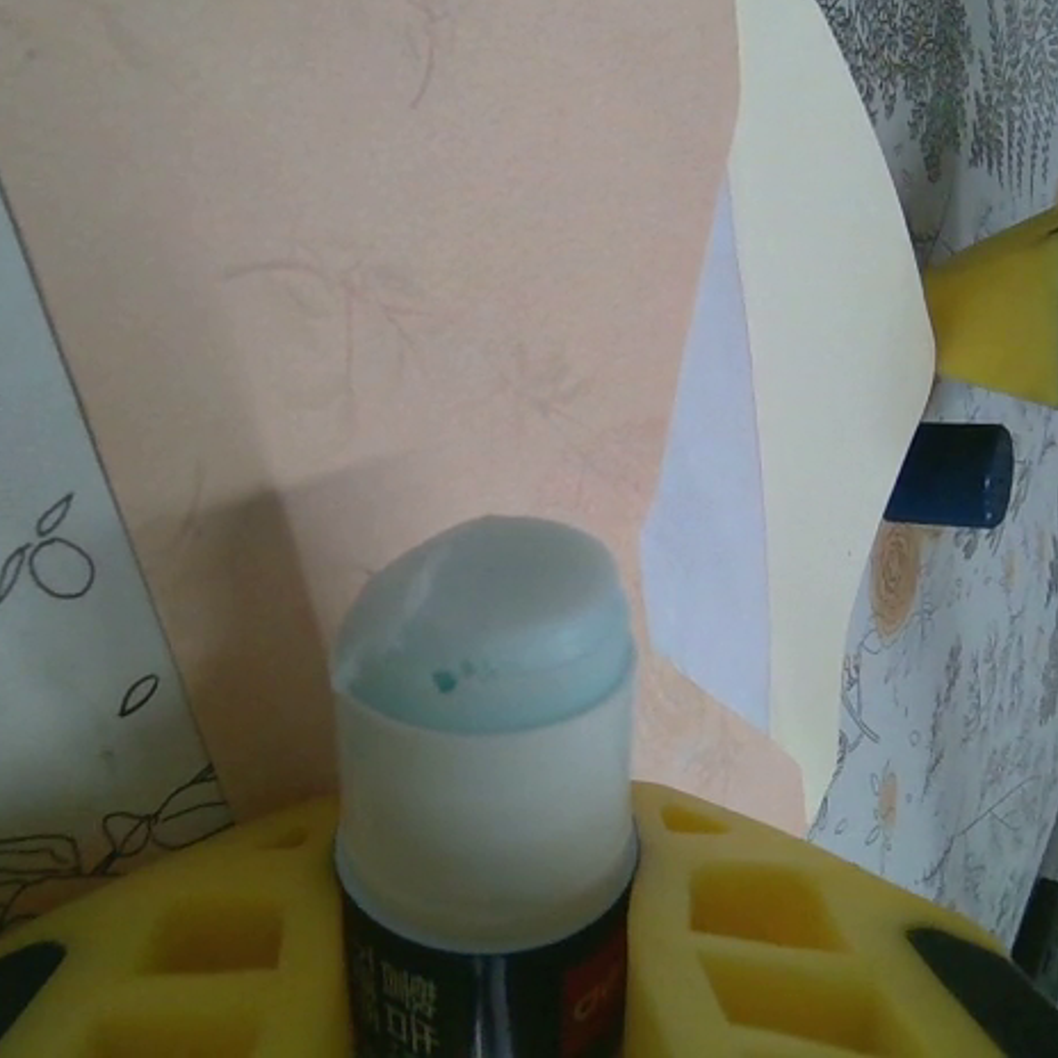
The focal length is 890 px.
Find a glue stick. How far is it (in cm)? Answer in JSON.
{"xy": [486, 653], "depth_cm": 5.7}
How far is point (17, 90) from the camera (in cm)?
6.6
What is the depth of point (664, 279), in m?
0.13
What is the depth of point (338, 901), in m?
0.07
